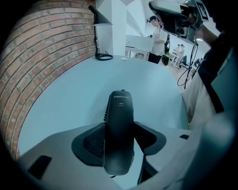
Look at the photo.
<question>depth from camera for the table at (71,85)
Give it in millimeters. A rough figure will do. Spell it out.</question>
<answer>two hundred twenty-four millimetres</answer>
<question>Is it the spot at (146,92) or the spot at (92,128) that's farther from the camera?</question>
<answer>the spot at (146,92)</answer>
<question>What's the spatial distance between the spot at (92,74) and the black handset at (120,108)? Give it in millimeters. A rough figure will do. Spell it out.</question>
<answer>two hundred sixty millimetres</answer>
